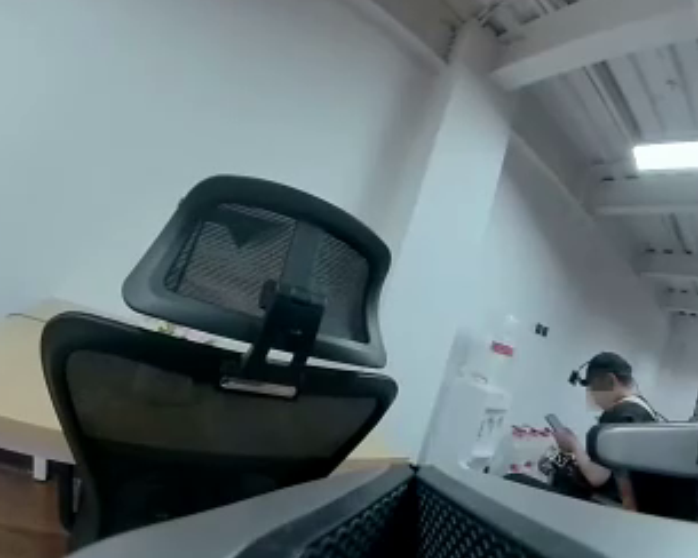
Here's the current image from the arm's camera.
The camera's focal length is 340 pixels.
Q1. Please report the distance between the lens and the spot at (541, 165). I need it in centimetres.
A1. 230.2

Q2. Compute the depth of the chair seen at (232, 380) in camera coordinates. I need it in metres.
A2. 0.379

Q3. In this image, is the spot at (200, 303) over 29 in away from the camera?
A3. No

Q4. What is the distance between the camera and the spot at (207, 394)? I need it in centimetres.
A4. 40.6

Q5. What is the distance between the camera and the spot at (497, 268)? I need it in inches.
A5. 88.0

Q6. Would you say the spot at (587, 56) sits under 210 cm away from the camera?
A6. Yes

